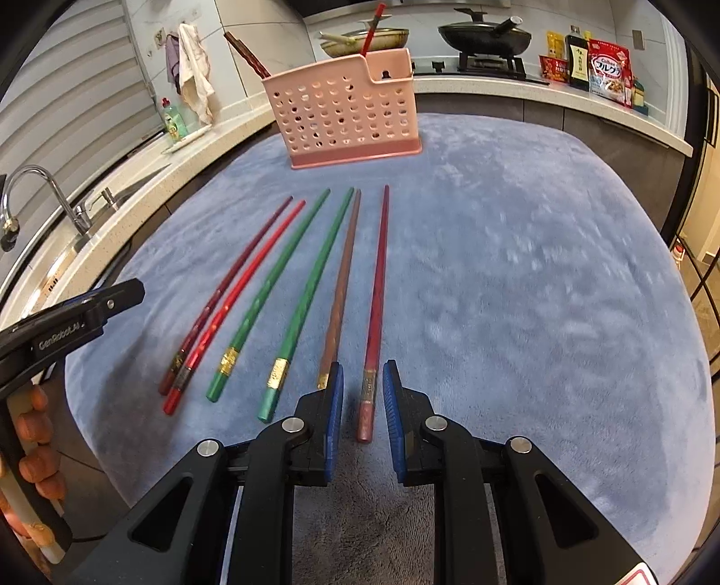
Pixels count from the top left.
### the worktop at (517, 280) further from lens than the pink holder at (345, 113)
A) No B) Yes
A)

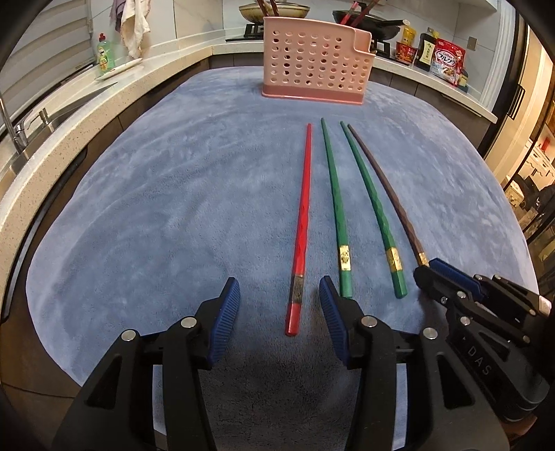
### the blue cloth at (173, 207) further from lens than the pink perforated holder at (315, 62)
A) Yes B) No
B)

